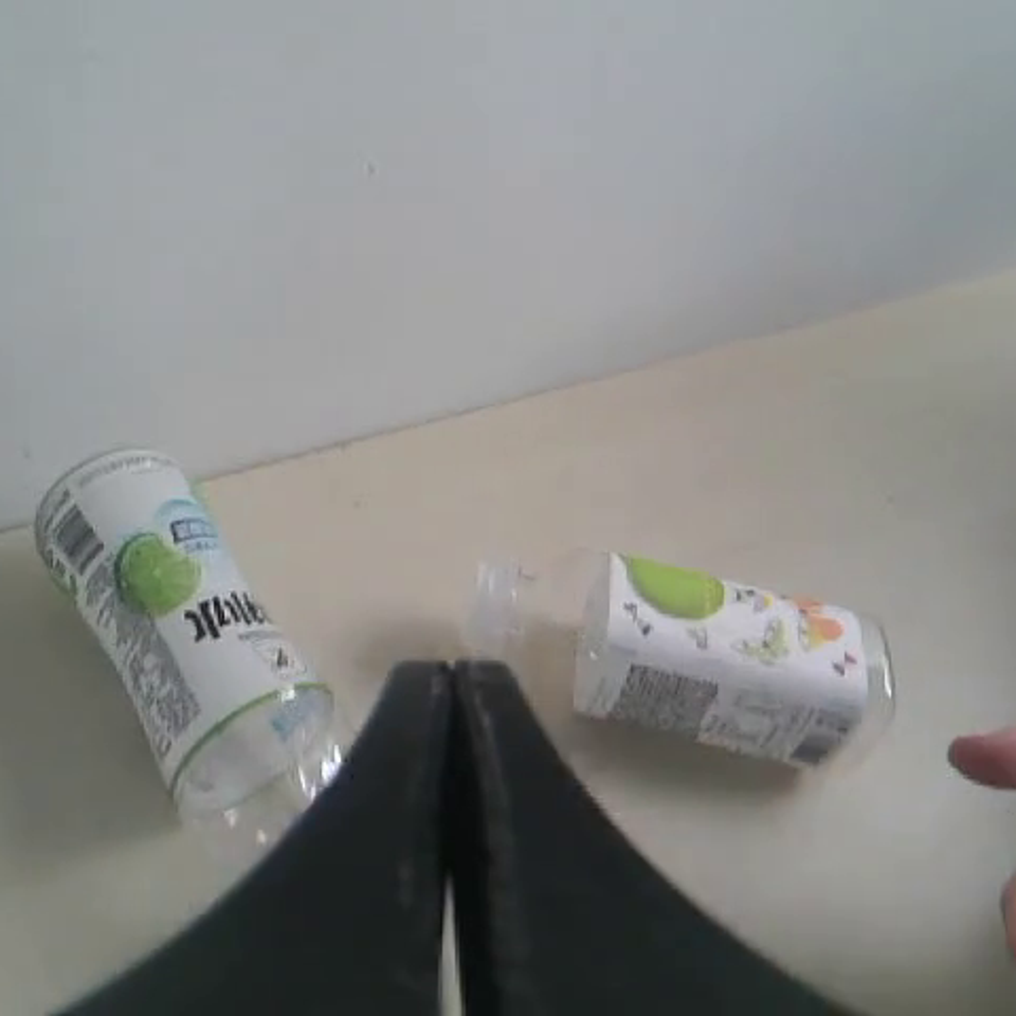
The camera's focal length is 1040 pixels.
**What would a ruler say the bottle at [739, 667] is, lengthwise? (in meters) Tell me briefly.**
From one end to the other, the bottle at [739, 667] is roughly 0.183 meters.

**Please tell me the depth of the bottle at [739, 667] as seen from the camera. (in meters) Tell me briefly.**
The depth of the bottle at [739, 667] is 0.430 meters.

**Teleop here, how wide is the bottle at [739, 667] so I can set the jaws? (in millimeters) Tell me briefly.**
In reality, the bottle at [739, 667] is 69 millimeters wide.

